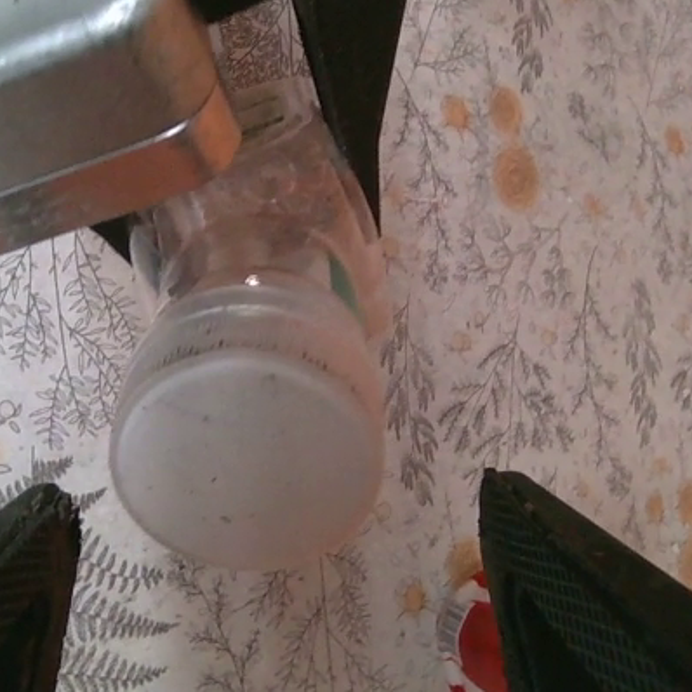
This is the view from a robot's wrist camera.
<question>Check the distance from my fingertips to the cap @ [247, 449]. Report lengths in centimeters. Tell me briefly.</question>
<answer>The distance separating the cap @ [247, 449] from the fingertips is 1.2 cm.</answer>
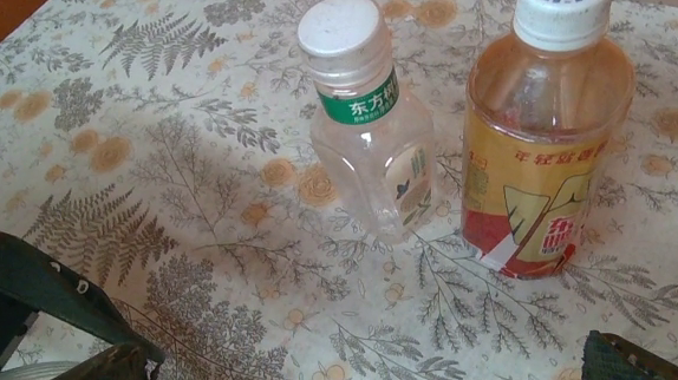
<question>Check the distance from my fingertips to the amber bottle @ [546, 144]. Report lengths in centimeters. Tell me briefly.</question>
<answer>The distance separating the amber bottle @ [546, 144] from the fingertips is 11.9 cm.</answer>
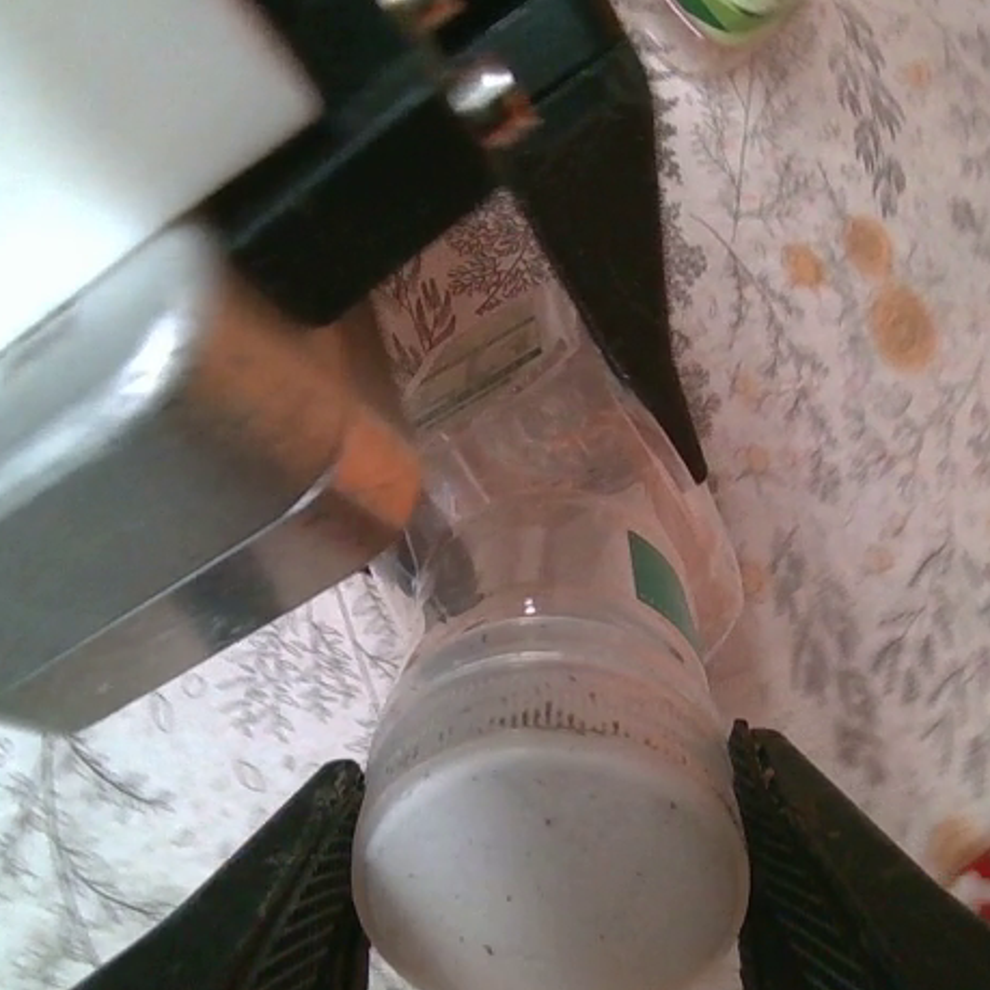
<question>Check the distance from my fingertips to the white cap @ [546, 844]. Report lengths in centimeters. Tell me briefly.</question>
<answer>The distance separating the white cap @ [546, 844] from the fingertips is 1.9 cm.</answer>
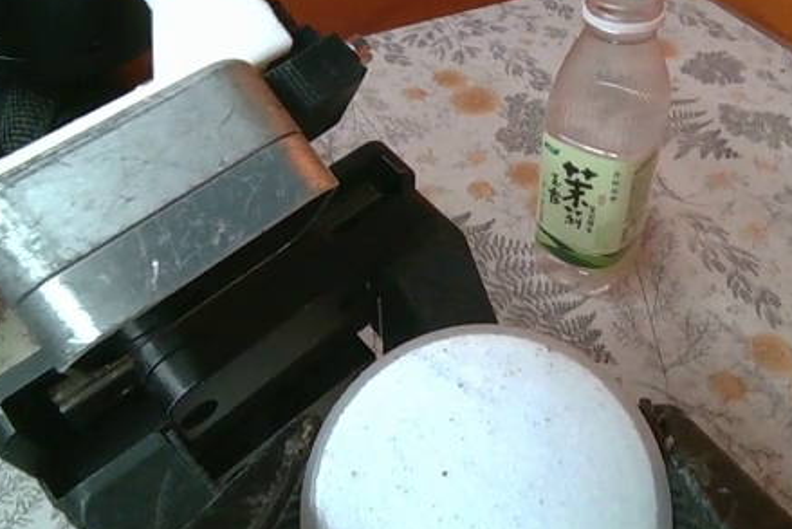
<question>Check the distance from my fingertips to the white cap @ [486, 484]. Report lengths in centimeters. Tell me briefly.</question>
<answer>The distance separating the white cap @ [486, 484] from the fingertips is 2.2 cm.</answer>
